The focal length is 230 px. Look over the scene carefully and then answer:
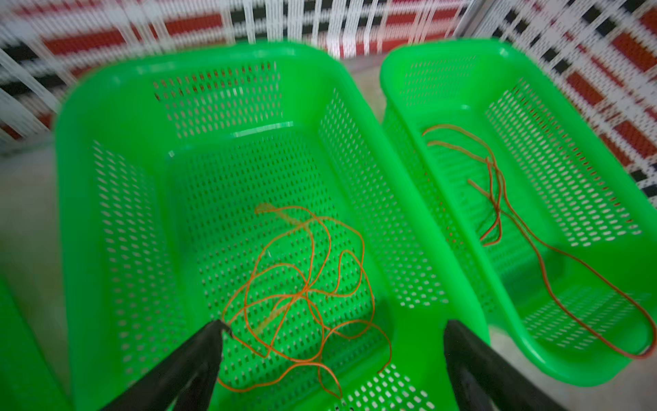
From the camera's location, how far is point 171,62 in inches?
8.80

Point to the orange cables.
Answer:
(299,295)

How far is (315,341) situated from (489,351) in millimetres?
205

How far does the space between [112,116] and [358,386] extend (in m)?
0.333

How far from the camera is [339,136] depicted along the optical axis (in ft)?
0.939

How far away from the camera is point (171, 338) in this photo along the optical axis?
7.62 inches

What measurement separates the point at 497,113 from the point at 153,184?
20.18 inches

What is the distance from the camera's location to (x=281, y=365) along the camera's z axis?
23.0 centimetres

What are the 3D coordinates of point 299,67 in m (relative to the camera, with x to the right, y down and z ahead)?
(-0.039, -0.151, 0.275)

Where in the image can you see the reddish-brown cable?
[497,199]

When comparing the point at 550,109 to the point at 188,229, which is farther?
the point at 550,109

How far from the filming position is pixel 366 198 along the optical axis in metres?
0.271

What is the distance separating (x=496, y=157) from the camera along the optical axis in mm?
387

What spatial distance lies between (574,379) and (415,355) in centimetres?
12.2

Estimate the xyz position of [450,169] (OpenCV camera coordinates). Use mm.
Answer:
(185, -49, 361)

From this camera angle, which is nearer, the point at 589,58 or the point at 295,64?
the point at 295,64

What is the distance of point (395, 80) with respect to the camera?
307 millimetres

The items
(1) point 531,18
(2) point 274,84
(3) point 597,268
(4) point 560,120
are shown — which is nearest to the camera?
(2) point 274,84

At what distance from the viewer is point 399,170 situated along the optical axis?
230 mm
